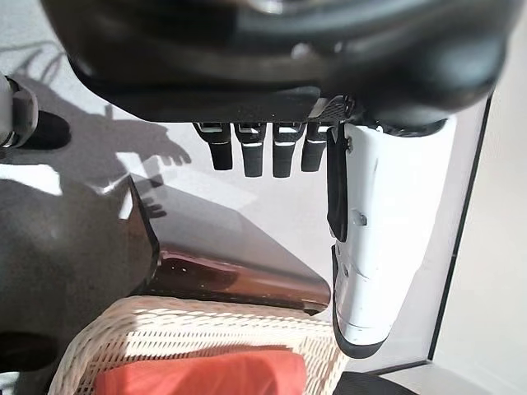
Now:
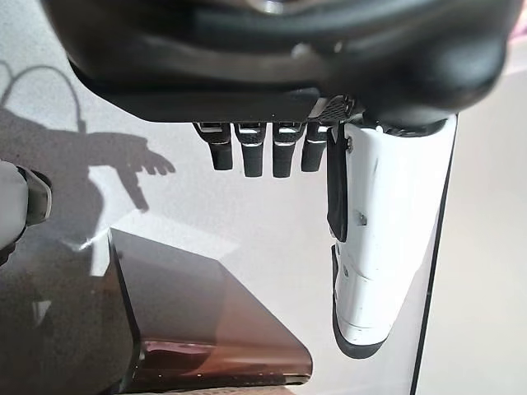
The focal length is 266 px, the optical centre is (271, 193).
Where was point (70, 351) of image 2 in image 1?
[100, 287]
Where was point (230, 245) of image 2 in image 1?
[248, 196]
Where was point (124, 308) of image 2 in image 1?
[143, 228]
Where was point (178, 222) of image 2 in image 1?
[196, 171]
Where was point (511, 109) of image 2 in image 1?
out of view
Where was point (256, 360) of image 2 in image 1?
[274, 282]
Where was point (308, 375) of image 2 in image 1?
[325, 304]
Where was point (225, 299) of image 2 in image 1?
[243, 236]
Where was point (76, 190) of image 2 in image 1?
[95, 133]
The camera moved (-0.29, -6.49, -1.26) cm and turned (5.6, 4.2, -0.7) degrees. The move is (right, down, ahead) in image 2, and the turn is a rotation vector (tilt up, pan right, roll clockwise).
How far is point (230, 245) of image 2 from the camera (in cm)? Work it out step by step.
Same point in image 1: (248, 196)
Lens distortion: small
Corrected for the turn = (248, 196) rotated by (-5.6, -4.2, 0.7) degrees = (228, 222)
Shift in y = 222 - 245 = -23 px
Pixels from centre = 222 - 193 = 29 px
Depth = (focal length × move down - pixels from centre × move ahead) / shift = (266 × (-6.49) - 29 × (-1.26)) / (-23) = (-1726.34 - (-36.54)) / (-23) = -1689.8 / (-23) = 73.5 cm
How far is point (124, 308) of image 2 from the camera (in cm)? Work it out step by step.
Same point in image 1: (143, 228)
Lens distortion: small
Corrected for the turn = (143, 228) rotated by (-5.6, -4.2, 0.7) degrees = (115, 255)
Shift in y = 255 - 308 = -53 px
Pixels from centre = 255 - 193 = 62 px
Depth = (focal length × move down - pixels from centre × move ahead) / shift = (266 × (-6.49) - 62 × (-1.26)) / (-53) = (-1726.34 - (-78.12)) / (-53) = -1648.22 / (-53) = 31.1 cm
